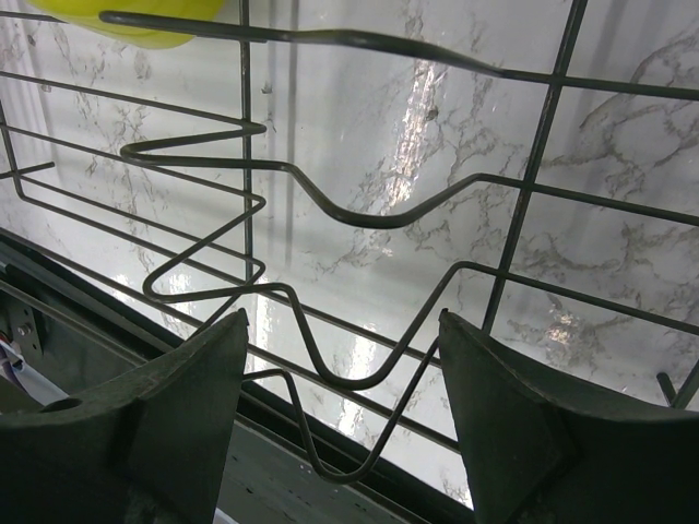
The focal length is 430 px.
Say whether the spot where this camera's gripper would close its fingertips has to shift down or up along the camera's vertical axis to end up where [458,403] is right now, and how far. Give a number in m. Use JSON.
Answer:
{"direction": "down", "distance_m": 0.020}

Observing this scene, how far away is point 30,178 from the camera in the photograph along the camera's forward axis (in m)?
0.306

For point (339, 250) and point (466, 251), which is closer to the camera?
point (466, 251)

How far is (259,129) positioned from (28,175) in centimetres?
22.6

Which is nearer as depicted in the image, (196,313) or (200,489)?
(200,489)

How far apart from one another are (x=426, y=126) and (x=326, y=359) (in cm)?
13.1

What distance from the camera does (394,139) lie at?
0.165 meters

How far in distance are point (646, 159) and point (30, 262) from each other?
1.415 ft

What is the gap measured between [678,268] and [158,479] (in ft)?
0.515

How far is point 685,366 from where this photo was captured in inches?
5.70

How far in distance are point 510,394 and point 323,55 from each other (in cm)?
14.1

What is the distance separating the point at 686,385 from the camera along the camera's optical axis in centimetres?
14.7

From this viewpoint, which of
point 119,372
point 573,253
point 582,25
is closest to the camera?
point 582,25

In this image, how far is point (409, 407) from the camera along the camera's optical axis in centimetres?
21.3

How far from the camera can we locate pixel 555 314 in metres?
0.160

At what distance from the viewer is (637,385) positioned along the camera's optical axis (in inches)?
6.10

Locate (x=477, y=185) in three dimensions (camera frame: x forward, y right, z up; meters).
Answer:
(0.156, 0.048, 0.029)

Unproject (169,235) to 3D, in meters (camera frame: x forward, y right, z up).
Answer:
(0.255, -0.106, 0.017)

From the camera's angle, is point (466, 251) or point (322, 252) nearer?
point (466, 251)

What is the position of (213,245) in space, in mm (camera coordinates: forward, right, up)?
(236, -74, 10)

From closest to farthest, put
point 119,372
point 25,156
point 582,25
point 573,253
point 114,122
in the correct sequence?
point 582,25
point 573,253
point 114,122
point 25,156
point 119,372

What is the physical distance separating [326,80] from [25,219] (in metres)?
0.303

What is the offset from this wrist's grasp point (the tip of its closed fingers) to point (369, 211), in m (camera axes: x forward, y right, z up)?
(0.034, 0.011, 0.043)

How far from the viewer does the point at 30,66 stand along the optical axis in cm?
26.1

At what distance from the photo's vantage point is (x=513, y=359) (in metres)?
0.099

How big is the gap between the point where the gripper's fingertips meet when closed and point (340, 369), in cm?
8.6

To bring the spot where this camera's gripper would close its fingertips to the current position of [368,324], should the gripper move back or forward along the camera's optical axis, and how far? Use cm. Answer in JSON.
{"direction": "forward", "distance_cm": 5.7}
